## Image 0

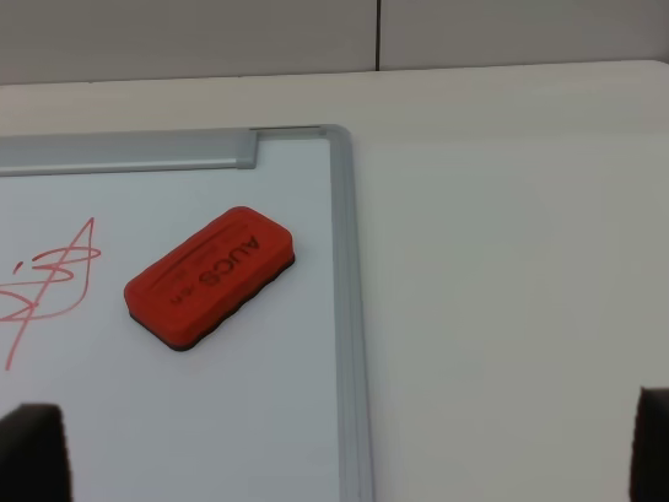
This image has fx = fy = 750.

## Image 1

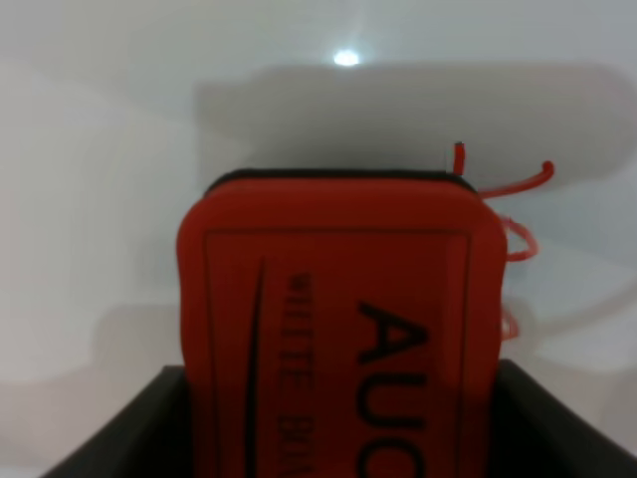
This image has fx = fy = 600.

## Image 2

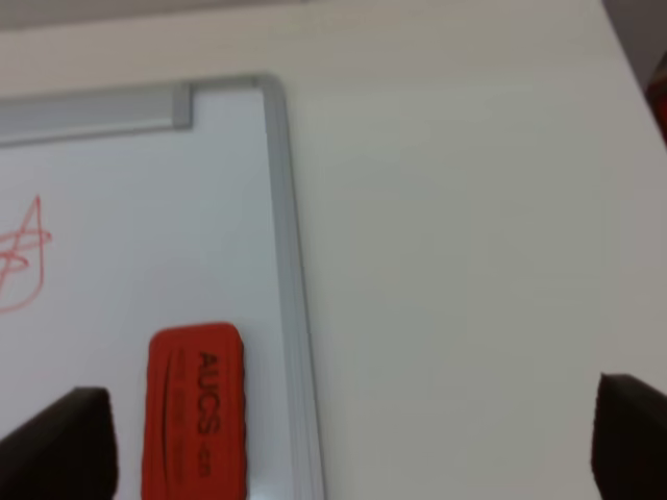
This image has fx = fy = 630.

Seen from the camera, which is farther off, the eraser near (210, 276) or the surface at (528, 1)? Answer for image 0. the surface at (528, 1)
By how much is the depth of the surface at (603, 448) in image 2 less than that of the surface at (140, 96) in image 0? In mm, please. 490 millimetres
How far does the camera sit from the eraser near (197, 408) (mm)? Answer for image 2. 361 millimetres
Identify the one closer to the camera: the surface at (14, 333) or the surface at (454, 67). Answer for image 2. the surface at (14, 333)
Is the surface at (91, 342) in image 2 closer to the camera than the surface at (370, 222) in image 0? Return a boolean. true
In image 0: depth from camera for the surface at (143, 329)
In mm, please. 448 millimetres
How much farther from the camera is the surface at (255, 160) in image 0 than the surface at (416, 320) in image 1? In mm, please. 435 millimetres
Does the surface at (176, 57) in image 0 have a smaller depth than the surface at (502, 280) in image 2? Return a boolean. false
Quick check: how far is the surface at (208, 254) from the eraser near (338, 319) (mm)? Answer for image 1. 27 millimetres
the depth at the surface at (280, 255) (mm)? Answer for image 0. 460 millimetres
